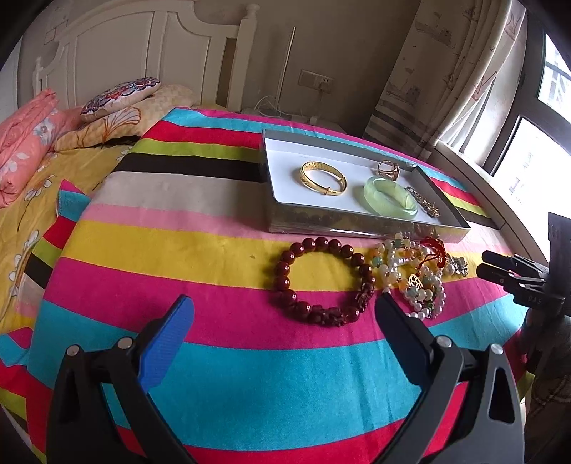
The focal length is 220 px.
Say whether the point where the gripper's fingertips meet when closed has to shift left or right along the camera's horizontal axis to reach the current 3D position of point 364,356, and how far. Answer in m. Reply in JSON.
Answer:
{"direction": "right", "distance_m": 0.055}

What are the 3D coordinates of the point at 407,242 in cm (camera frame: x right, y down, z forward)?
(12.4, 0.8, 19.8)

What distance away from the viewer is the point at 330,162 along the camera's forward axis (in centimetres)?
31.2

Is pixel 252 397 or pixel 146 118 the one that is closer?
pixel 252 397

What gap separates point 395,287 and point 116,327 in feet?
0.712

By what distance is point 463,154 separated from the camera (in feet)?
2.128

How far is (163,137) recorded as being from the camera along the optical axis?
0.904 ft

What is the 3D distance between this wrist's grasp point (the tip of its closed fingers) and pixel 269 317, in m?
0.022

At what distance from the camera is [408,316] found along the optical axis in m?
0.082

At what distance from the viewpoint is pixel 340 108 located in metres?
1.014

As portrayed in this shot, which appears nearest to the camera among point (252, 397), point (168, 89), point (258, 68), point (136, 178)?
point (252, 397)

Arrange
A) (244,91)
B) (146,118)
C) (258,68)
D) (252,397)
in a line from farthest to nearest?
(244,91), (258,68), (146,118), (252,397)

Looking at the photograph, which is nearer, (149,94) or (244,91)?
(149,94)

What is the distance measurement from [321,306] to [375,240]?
10.6 cm

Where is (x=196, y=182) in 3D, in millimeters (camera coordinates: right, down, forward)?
(-93, -56, 217)

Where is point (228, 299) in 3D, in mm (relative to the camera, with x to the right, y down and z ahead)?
(-37, 43, 139)

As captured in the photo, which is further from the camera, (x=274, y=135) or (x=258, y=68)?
(x=258, y=68)

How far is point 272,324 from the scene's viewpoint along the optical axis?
0.435 ft

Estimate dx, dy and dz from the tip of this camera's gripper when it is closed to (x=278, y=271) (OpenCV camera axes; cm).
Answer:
(-0.4, -0.9, 2.6)

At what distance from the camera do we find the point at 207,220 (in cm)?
18.3

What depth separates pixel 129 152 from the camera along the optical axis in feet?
0.766

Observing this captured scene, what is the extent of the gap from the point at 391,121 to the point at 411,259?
0.827m

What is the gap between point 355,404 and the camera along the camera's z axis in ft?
0.335

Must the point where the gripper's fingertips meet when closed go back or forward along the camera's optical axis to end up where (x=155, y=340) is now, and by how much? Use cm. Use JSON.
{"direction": "back", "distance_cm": 6.3}

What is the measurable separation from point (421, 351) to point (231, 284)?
0.402ft

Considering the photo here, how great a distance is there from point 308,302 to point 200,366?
0.278ft

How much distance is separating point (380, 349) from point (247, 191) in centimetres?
19.0
